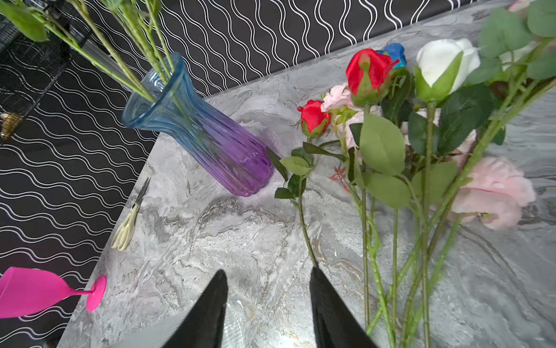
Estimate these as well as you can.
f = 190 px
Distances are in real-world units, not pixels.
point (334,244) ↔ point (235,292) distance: 7 inches
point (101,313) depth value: 18 inches
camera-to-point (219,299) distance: 3 inches
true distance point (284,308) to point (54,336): 27 inches
